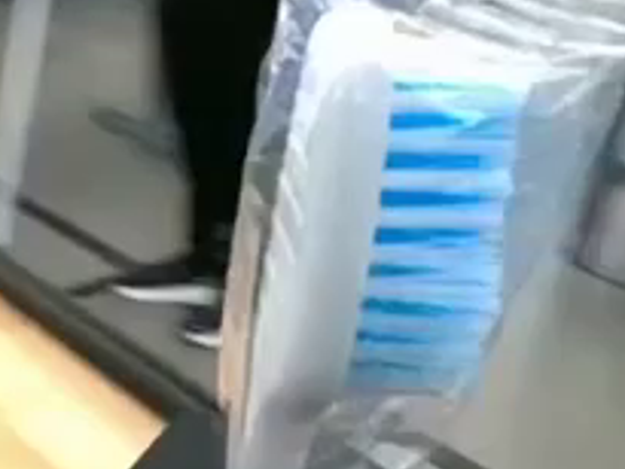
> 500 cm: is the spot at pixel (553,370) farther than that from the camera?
Nope.
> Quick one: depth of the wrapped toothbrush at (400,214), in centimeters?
7.7 cm.
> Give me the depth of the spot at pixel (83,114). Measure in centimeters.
358.8 cm.
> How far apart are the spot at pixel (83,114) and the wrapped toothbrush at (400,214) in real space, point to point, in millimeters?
3642 mm.
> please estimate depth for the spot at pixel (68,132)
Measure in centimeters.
336.8 cm.
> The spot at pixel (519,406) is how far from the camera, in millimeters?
2104 mm.
